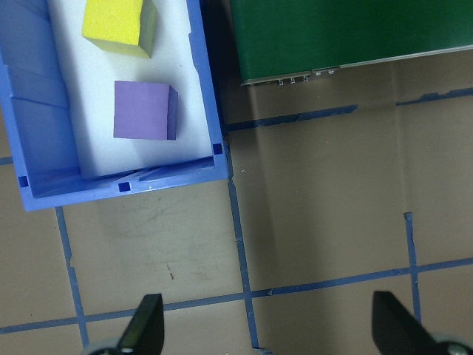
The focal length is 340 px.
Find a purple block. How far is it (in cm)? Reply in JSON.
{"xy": [145, 105], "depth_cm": 36.4}
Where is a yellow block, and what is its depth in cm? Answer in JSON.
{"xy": [120, 26], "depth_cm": 35.6}
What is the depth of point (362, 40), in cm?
38.3
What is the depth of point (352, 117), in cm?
46.3
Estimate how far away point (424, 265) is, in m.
0.49
